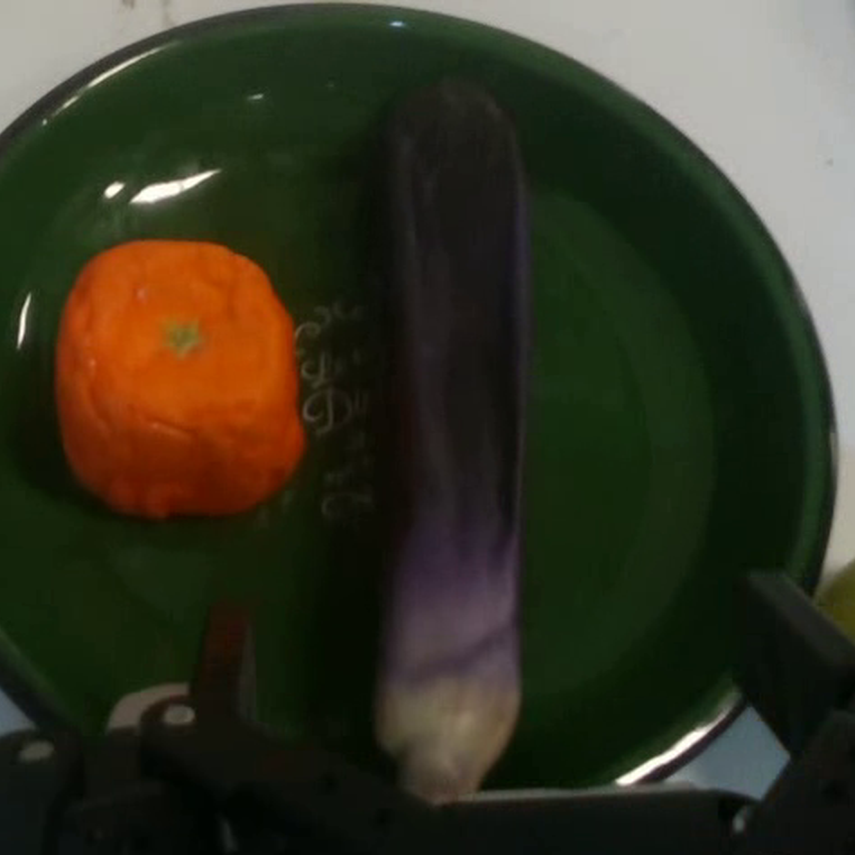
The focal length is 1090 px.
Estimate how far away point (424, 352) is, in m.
0.255
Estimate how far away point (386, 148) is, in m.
0.284
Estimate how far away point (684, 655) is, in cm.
24.5
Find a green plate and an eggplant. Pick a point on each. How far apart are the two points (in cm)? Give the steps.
Green plate: pixel (679, 469), depth ≈ 27.6 cm
Eggplant: pixel (455, 175), depth ≈ 27.3 cm
Offset across the image ≈ 9.3 cm
Depth offset = 27.6 - 27.3 = 0.3 cm
Straight-line distance = √(offset across the image² + depth offset²) = √(9.3² + 0.3²) = 9.3 cm
